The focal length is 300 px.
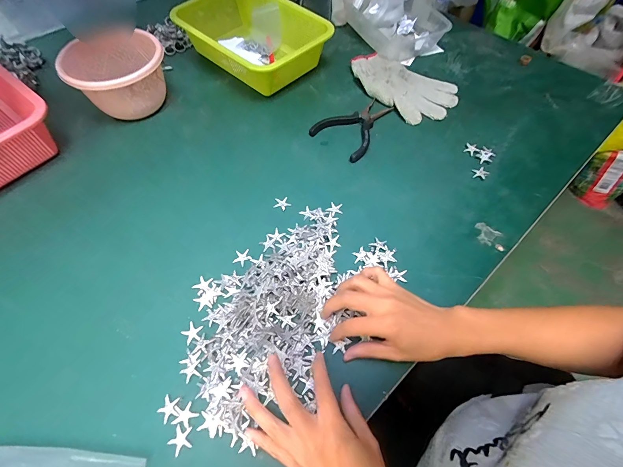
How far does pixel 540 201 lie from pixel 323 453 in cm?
43.6

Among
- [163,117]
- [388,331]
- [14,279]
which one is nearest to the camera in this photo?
[388,331]

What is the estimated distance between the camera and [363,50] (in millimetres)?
638

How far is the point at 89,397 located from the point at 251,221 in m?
0.261

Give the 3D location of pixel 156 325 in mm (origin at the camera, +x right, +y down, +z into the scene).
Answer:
(-179, 106, 348)

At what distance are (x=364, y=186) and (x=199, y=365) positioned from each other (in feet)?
1.054

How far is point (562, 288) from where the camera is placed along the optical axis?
1111mm

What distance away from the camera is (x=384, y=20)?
2.078 feet

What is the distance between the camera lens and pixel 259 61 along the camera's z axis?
611 mm

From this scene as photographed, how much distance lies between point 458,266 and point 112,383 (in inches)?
16.50

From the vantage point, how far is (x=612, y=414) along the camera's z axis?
0.197 m

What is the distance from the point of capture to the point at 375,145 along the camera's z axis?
0.494 metres

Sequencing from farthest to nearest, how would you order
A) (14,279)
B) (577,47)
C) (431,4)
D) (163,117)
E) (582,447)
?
(577,47), (431,4), (163,117), (14,279), (582,447)

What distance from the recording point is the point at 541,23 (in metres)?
1.268

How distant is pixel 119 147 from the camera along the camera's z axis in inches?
18.87

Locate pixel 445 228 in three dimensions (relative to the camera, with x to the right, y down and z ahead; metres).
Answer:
(0.184, -0.007, 0.414)

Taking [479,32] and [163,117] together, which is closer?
[163,117]

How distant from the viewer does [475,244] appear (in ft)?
1.310

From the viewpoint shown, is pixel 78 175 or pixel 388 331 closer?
pixel 388 331

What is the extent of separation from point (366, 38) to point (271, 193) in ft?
1.497

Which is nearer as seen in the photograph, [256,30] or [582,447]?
[582,447]

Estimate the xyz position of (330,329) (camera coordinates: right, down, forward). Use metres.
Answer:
(0.021, 0.106, 0.334)

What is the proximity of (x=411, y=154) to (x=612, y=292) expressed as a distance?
135.5 centimetres
